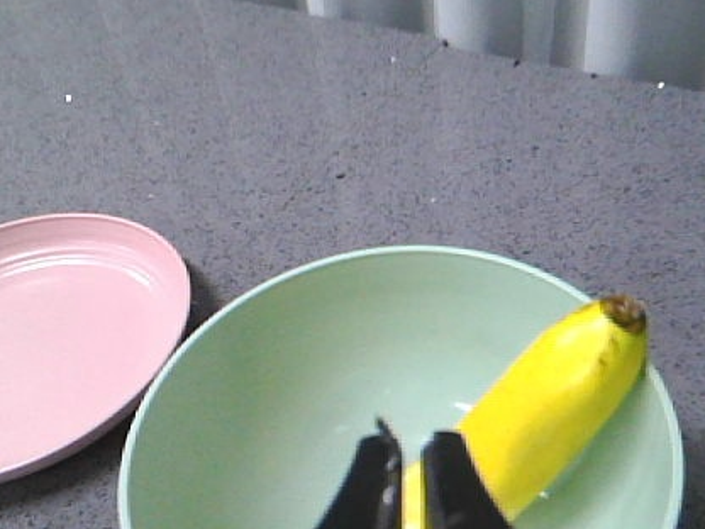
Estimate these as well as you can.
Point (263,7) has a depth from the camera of 79.1 centimetres.
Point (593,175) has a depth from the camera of 53.9 centimetres.
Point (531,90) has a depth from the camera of 62.4 centimetres.
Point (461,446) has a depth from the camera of 10.5 centimetres.
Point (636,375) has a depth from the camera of 29.3 centimetres.
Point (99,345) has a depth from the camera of 47.5 centimetres.
